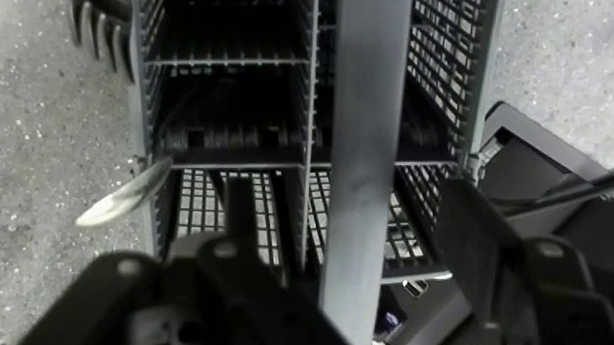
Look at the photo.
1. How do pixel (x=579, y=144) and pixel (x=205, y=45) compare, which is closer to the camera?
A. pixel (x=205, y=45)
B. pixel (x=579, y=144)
A.
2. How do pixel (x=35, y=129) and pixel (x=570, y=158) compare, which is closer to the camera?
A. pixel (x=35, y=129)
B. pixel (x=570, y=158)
A.
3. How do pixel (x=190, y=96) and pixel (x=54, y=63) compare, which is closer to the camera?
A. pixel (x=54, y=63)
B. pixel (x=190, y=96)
B.
